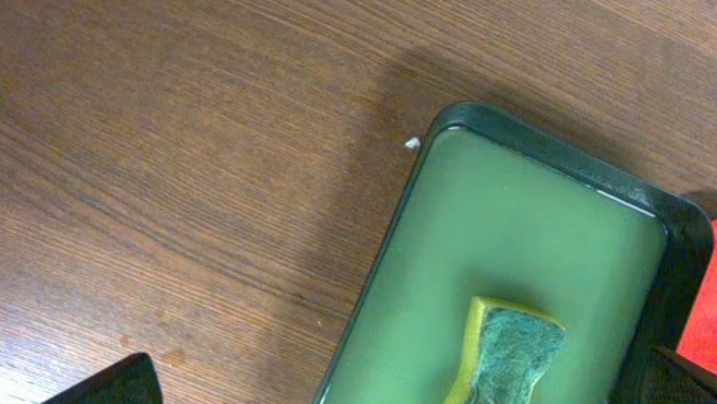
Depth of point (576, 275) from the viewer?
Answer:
around 30.7 centimetres
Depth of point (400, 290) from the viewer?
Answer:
around 30.6 centimetres
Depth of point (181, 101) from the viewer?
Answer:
around 31.8 centimetres
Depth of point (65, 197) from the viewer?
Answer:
around 31.2 centimetres
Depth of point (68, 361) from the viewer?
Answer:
around 30.4 centimetres
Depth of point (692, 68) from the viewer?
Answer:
around 32.5 centimetres
